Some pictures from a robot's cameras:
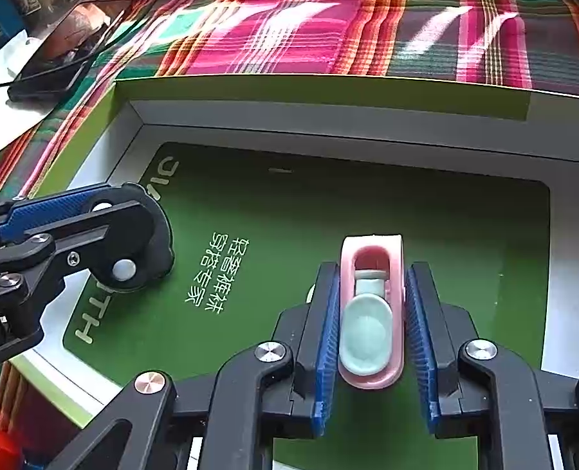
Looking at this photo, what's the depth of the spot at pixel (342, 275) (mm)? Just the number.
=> 116
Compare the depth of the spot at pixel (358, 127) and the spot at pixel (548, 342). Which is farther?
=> spot at pixel (358, 127)
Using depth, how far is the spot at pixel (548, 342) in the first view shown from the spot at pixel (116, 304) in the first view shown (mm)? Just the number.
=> 168
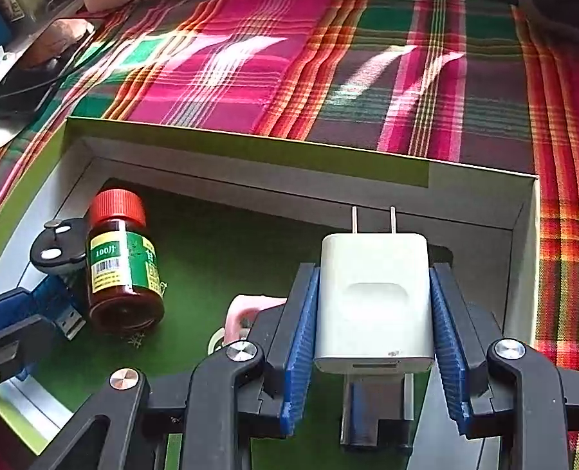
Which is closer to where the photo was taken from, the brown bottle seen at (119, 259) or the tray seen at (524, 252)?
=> tray
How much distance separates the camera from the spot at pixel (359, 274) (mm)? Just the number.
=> 113
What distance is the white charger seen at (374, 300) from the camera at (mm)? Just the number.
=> 108
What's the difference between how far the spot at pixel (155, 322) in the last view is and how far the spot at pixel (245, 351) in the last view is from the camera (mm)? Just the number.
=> 69
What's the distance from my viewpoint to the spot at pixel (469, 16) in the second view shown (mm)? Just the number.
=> 229
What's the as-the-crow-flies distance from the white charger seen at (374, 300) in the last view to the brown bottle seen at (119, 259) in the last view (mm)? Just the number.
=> 96
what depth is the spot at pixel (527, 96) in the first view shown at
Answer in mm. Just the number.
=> 112
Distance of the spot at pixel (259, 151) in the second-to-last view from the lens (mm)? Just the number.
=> 181
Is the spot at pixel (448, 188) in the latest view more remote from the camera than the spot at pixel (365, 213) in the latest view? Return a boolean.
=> False
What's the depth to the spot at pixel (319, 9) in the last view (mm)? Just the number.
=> 269
